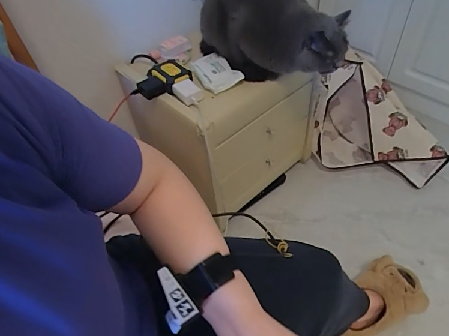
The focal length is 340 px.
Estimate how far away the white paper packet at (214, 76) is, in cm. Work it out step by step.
Edge pixels: (203, 56), (227, 89)
Physical size ≈ 10.9 cm
Apparent size = √((227 − 203)² + (89 − 56)²) = 41 px
Depth = focal length × physical size ÷ apparent size = 340 × 10.9 ÷ 41 = 90.4 cm
